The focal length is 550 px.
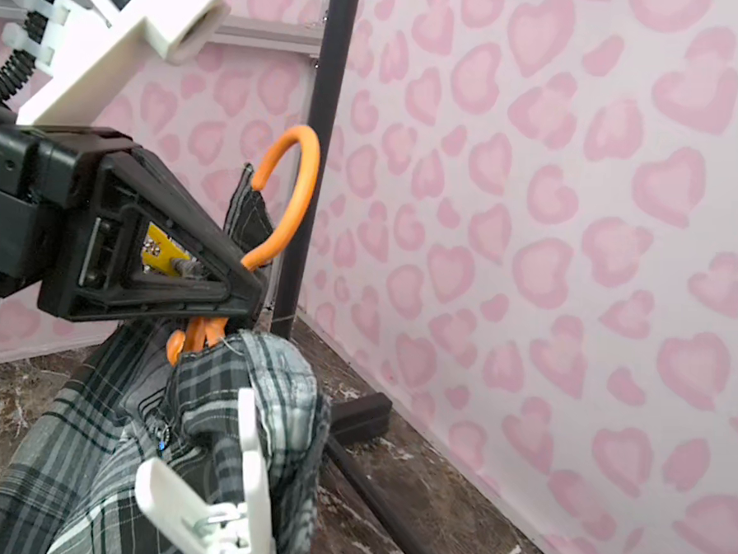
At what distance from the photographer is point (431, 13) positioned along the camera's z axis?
2.363 ft

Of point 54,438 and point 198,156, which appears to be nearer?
point 54,438

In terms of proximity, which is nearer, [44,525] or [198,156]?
[44,525]

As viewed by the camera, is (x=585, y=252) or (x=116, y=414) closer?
(x=116, y=414)

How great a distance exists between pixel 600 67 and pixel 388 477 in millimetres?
454

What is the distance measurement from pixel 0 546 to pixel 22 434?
0.38 metres

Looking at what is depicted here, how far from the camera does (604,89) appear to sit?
0.60m

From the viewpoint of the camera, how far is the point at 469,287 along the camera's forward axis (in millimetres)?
720

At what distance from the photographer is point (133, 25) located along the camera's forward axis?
0.19 m

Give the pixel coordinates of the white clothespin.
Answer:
[257, 511]

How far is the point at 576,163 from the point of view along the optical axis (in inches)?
24.35

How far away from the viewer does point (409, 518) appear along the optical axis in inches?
24.17

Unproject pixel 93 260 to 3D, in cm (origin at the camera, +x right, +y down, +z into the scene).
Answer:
(-10.9, -0.6, 20.2)

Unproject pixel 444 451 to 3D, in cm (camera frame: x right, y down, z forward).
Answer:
(9.0, 21.2, 74.3)

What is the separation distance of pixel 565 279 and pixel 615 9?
24.2cm

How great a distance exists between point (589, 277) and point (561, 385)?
0.374ft

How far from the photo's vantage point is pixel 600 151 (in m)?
0.60

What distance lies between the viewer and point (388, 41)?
2.525 ft
